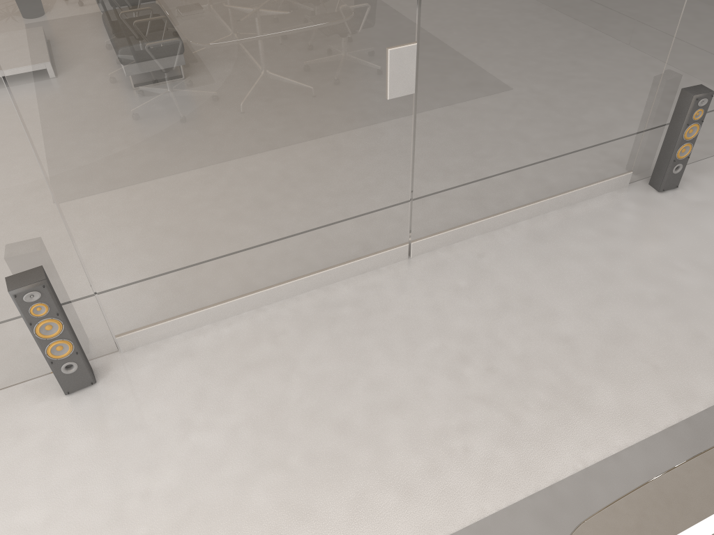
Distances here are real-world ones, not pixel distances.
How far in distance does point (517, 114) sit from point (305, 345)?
1715mm

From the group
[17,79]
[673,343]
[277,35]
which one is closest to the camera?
[17,79]

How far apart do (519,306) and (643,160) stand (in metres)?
1.60

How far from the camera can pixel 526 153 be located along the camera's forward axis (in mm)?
3640

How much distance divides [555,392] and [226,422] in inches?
62.1

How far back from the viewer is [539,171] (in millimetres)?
3781

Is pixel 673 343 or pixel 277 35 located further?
pixel 673 343

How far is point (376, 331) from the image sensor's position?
3.31m

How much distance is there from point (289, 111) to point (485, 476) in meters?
1.83

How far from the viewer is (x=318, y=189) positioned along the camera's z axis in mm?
3147

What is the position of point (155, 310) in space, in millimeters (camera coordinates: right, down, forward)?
(-1032, 220, 3171)

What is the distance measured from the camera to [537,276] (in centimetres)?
360

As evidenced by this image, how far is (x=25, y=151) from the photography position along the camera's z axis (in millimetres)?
2432

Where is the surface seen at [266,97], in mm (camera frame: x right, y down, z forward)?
(-397, -747, 2720)

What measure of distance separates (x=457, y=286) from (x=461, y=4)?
150 centimetres

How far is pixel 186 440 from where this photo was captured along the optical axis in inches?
112

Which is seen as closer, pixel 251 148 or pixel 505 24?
pixel 251 148

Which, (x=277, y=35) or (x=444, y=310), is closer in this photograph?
(x=277, y=35)

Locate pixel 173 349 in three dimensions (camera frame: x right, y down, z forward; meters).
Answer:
(-0.97, 0.43, 3.25)

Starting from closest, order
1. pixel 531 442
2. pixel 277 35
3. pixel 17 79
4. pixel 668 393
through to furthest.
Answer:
pixel 17 79 → pixel 277 35 → pixel 531 442 → pixel 668 393

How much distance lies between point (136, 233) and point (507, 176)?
2124 mm

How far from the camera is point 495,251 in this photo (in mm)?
3772

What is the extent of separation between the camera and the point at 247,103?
2.70 metres
